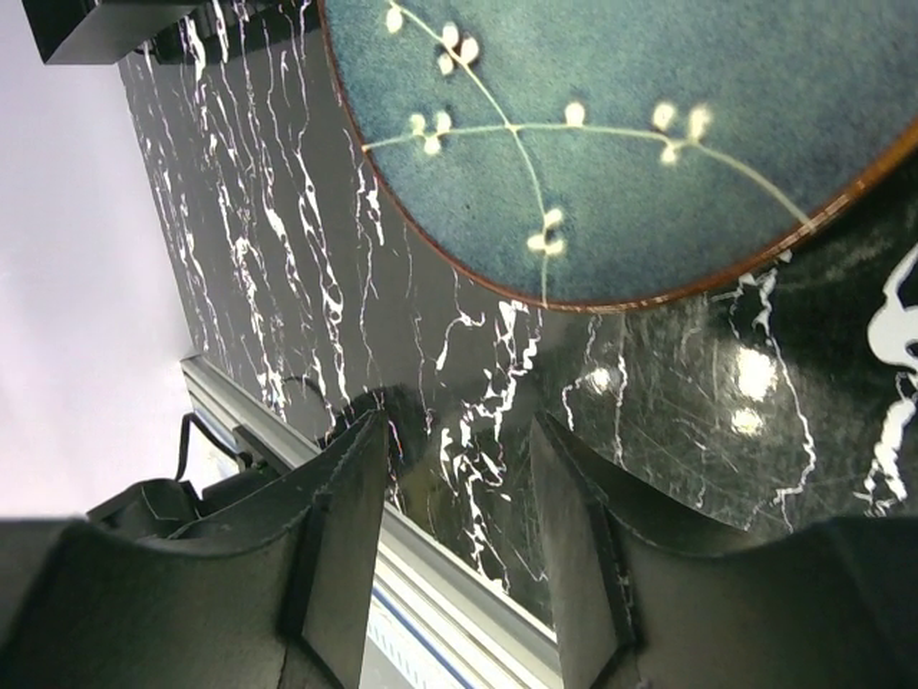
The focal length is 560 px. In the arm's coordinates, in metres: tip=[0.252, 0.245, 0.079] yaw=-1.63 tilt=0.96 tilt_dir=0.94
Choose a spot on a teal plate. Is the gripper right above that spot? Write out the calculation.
Teal plate: at (597, 154)
Going straight down, the gripper lands at: (616, 355)
Error right in the picture ~ -0.003 m
Error up in the picture ~ 0.064 m
Picture right, in the arm's axes = (cos(yaw), sin(yaw)) = (cos(-1.63), sin(-1.63)) = (-0.059, -0.998)
Picture up, in the arm's axes = (-sin(yaw), cos(yaw)) = (0.998, -0.059)
Move = error right * picture right + error up * picture up = -0.003 * (-0.059, -0.998) + 0.064 * (0.998, -0.059) = (0.064, -0.001) m
New position = tip + move = (0.252, 0.245) + (0.064, -0.001) = (0.316, 0.244) m
Distance to move = sqrt(0.064**2 + (-0.001)**2) = 0.064 m
Lined up (within 0.02 m)? 0.064 >= 0.02, so no
